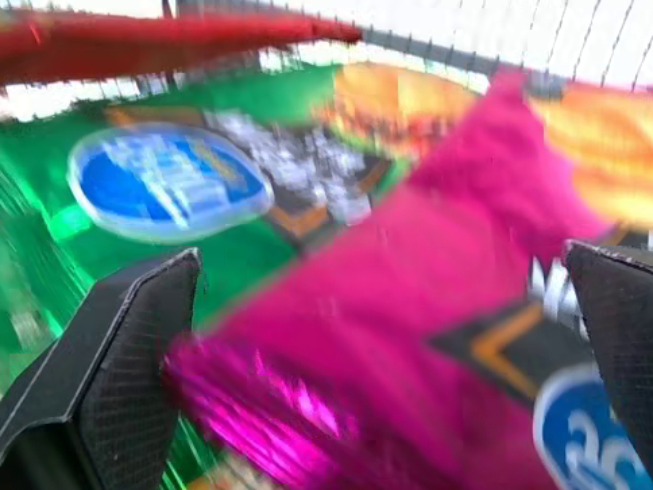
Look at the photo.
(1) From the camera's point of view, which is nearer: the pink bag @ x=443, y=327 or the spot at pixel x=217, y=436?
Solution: The spot at pixel x=217, y=436 is closest.
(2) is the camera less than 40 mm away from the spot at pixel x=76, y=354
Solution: No
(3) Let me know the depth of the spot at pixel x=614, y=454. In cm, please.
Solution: Looks like 9.8 cm.
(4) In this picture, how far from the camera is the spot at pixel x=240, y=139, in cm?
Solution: About 18.3 cm.
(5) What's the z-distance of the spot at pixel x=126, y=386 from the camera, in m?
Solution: Approximately 0.071 m.
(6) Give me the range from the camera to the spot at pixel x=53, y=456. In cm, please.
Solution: Its depth is about 6.0 cm.
